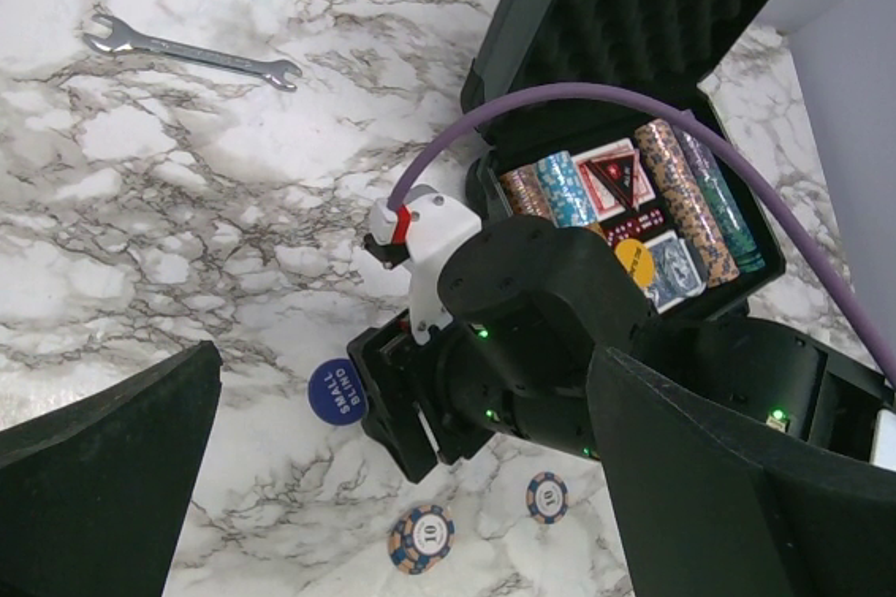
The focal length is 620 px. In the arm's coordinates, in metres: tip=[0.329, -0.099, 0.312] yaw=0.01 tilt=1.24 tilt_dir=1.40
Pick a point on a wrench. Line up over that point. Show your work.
Wrench: pixel (124, 40)
Going straight down, the gripper lands at: (209, 443)
Offset right in the picture ~ -0.090 m
Offset up in the picture ~ 0.274 m
Picture right, in the arm's axes = (cos(yaw), sin(yaw)) = (cos(0.01), sin(0.01)) = (1.000, 0.010)
Picture up, in the arm's axes = (-sin(yaw), cos(yaw)) = (-0.010, 1.000)
Move = offset right * picture right + offset up * picture up = -0.090 * (1.000, 0.010) + 0.274 * (-0.010, 1.000) = (-0.093, 0.273) m
Target = tip + move = (0.329, -0.099) + (-0.093, 0.273) = (0.236, 0.174) m
Distance to move = sqrt((-0.093)**2 + 0.273**2) = 0.288 m
Lined up already (within 0.02 m)? 0.288 >= 0.02, so no
